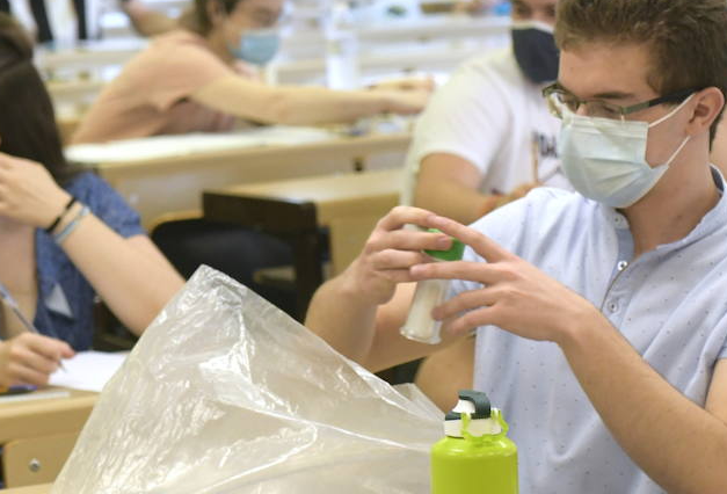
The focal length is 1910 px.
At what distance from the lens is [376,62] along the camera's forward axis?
5964mm

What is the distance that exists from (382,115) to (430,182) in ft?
4.25

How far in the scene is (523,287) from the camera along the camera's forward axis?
70.1 inches

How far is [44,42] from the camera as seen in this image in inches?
271

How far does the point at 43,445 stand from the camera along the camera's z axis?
2361 millimetres

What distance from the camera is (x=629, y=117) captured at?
199 cm

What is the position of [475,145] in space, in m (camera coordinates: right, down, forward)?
(0.21, -0.19, 3.58)

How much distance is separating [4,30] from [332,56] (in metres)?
3.17

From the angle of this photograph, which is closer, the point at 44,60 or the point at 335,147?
the point at 335,147

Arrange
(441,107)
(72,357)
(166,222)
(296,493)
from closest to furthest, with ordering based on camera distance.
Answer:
(296,493), (72,357), (441,107), (166,222)

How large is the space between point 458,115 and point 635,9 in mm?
1616

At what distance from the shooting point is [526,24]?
11.6ft

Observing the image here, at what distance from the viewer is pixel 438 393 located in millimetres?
2159

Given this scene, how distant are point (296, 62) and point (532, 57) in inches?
100

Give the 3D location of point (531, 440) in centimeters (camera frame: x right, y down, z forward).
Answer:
(18, 21, 205)

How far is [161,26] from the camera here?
7.07 m

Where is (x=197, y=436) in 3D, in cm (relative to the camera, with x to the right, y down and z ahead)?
(-16, 18, 181)

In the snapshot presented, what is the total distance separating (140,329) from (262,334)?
93 centimetres

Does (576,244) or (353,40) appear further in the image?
(353,40)

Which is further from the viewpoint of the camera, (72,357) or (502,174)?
(502,174)

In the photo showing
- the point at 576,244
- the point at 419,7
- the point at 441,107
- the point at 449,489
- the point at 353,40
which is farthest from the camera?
the point at 419,7

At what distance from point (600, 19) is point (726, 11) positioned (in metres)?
0.14

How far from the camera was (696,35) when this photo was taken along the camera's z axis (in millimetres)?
1994
